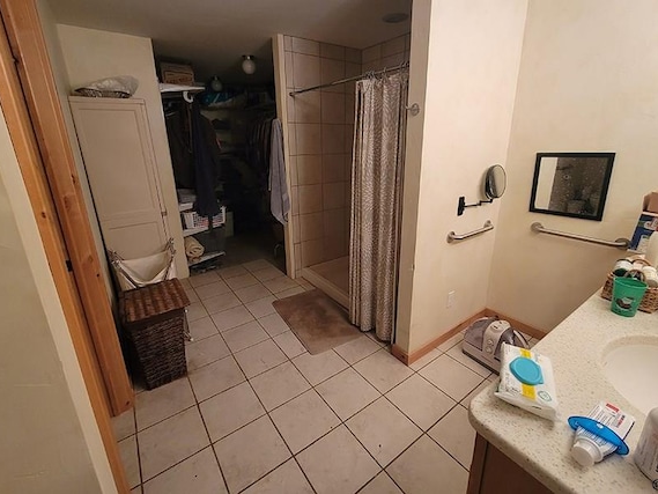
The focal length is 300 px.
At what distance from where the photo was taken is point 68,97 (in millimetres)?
2189

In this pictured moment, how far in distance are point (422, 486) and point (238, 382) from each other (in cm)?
113

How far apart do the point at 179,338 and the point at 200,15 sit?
7.05 ft

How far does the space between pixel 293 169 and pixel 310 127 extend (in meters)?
0.44

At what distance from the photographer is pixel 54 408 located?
27.7 inches

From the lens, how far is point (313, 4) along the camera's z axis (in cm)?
195

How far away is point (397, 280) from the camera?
1.96 m

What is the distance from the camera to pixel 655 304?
3.28 feet

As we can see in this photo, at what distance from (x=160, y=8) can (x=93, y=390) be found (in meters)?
2.27

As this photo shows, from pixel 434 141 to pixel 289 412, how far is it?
5.41ft

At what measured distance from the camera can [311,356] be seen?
6.67 feet

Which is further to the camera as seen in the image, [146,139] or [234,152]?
[234,152]

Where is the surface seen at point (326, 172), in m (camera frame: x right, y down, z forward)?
(-0.02, -0.78, 3.15)

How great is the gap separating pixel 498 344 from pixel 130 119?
10.4 feet

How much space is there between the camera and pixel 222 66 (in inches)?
134

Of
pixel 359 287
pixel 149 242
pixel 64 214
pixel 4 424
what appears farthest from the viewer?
pixel 149 242

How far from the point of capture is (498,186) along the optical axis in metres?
1.90

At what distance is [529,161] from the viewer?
1916mm

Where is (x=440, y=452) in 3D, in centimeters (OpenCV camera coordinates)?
(52, 96, 138)

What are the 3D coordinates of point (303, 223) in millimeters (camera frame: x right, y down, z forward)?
(-262, -244, 3136)

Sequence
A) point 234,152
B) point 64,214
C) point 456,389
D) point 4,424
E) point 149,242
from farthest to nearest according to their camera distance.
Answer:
point 234,152 → point 149,242 → point 456,389 → point 64,214 → point 4,424

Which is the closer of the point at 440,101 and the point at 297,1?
the point at 440,101
